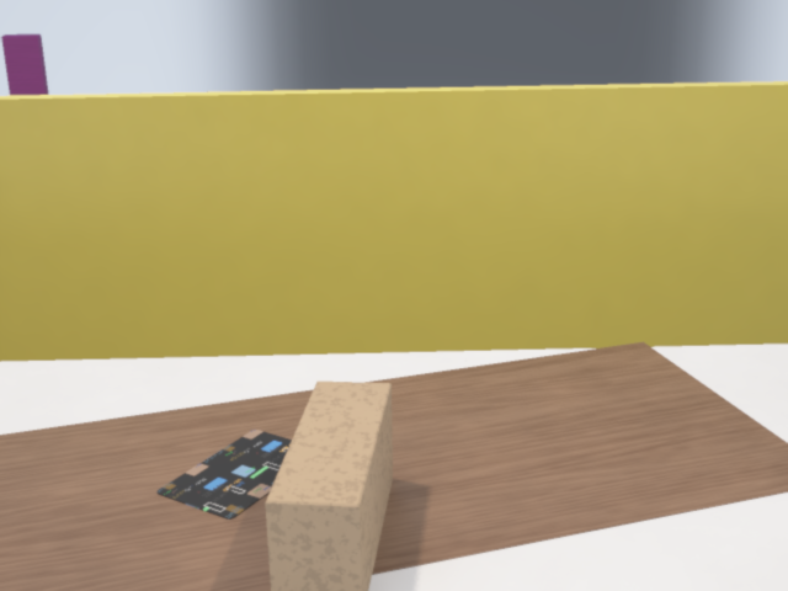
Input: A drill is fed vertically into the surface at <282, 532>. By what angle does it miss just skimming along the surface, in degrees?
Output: 0 degrees.
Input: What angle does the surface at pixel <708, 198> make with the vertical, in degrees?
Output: 0 degrees.
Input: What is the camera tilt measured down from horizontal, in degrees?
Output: 20 degrees.
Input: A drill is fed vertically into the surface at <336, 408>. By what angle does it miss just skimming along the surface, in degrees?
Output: 90 degrees.
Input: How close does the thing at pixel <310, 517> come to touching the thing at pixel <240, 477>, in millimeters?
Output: 13 mm.
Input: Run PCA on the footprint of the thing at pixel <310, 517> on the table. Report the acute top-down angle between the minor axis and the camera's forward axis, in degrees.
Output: 84 degrees.
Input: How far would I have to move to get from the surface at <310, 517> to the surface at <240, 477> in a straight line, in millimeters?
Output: 143 mm.
